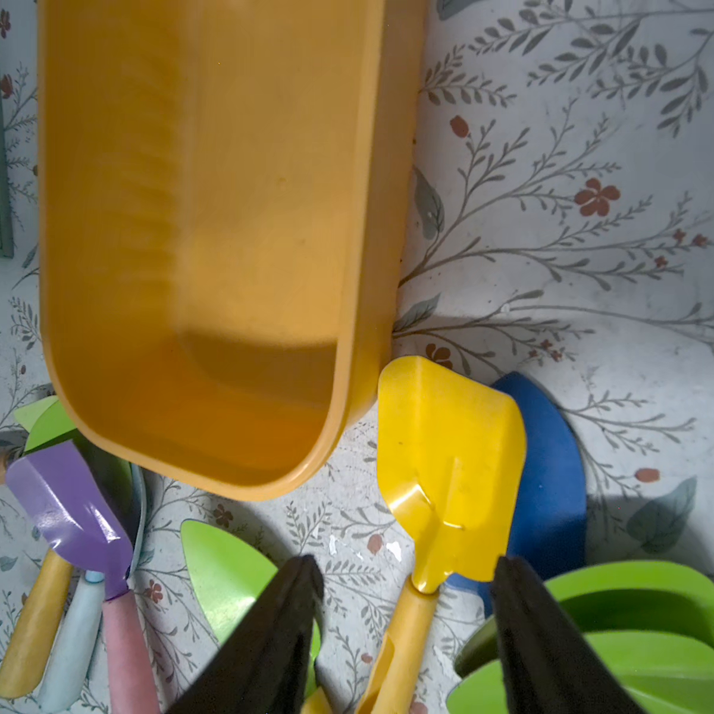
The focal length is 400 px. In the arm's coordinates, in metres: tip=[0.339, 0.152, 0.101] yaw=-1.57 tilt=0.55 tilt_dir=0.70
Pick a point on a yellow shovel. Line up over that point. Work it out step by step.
Yellow shovel: at (451, 429)
Where the gripper would land: (478, 471)
Offset right in the picture ≈ -0.012 m
Offset up in the picture ≈ 0.015 m
Picture right, in the arm's axes = (cos(yaw), sin(yaw)) = (cos(-1.57), sin(-1.57)) = (0.001, -1.000)
Picture up, in the arm's axes = (-sin(yaw), cos(yaw)) = (1.000, 0.001)
Move = offset right × picture right + offset up × picture up = -0.012 × (0.001, -1.000) + 0.015 × (1.000, 0.001) = (0.015, 0.012) m
New position = tip + move = (0.339, 0.152) + (0.015, 0.012) = (0.354, 0.164) m
Length of the move = √(0.015² + 0.012²) = 0.019 m
Lined up to begin with (within 0.02 m)? 0.019 < 0.02, so yes
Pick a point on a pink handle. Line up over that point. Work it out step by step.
Pink handle: at (130, 670)
Where the gripper would land: (478, 471)
Offset right in the picture ≈ -0.222 m
Offset up in the picture ≈ -0.151 m
Picture right, in the arm's axes = (cos(yaw), sin(yaw)) = (cos(-1.57), sin(-1.57)) = (0.001, -1.000)
Picture up, in the arm's axes = (-sin(yaw), cos(yaw)) = (1.000, 0.001)
Move = offset right × picture right + offset up × picture up = -0.222 × (0.001, -1.000) + (-0.151) × (1.000, 0.001) = (-0.151, 0.222) m
New position = tip + move = (0.339, 0.152) + (-0.151, 0.222) = (0.188, 0.374) m
Length of the move = √((-0.151)² + 0.222²) = 0.268 m
Lined up to begin with (within 0.02 m)? 0.268 ≥ 0.02, so no
